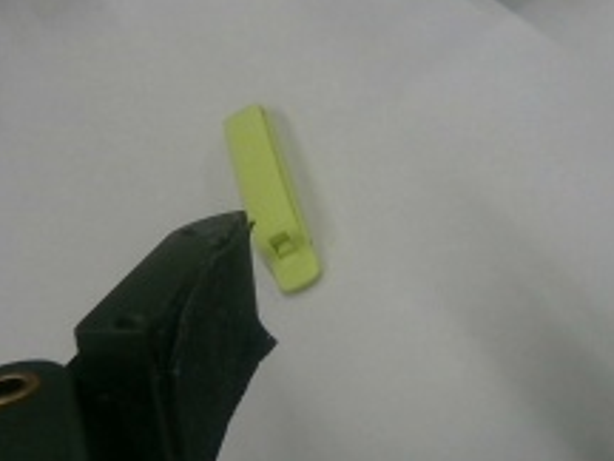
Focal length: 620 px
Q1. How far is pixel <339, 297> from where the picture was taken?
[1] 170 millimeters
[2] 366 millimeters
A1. [1]

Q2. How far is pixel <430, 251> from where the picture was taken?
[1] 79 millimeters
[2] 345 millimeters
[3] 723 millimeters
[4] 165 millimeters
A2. [4]

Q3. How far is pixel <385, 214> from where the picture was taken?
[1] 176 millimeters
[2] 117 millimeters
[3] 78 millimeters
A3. [1]

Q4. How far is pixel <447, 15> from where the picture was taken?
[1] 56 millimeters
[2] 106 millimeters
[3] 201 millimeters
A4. [3]

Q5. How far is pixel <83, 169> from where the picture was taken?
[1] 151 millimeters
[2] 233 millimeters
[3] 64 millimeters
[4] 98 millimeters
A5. [2]

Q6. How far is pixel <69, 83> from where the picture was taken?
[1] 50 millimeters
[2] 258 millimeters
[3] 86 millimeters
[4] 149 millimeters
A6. [2]

